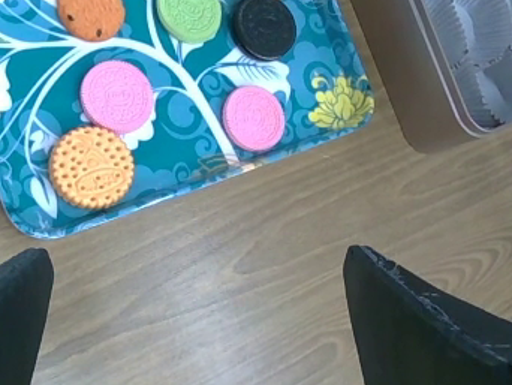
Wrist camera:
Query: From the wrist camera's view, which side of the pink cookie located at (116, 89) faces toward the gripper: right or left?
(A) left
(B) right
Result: B
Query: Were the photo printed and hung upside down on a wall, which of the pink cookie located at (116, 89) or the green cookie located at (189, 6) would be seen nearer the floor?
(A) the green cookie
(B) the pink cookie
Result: A
